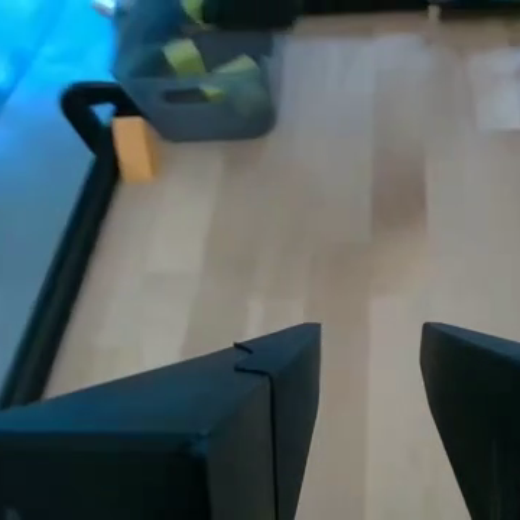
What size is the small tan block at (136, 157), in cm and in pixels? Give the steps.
Actual size ≈ 5.9 cm
Endpoints: (136, 117), (136, 181)
Size in pixels = 181 − 117 = 64 px
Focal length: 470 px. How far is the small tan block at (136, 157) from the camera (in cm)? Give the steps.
Distance = focal length × actual size / size in pixels = 470 × 5.9 / 64 = 43.3 cm
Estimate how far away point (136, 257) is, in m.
0.405
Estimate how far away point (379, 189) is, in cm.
41.7
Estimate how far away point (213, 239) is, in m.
0.407
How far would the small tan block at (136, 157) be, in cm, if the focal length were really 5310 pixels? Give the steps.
Distance = focal length × actual size / size in pixels = 5310 × 5.9 / 64 = 489.5 cm
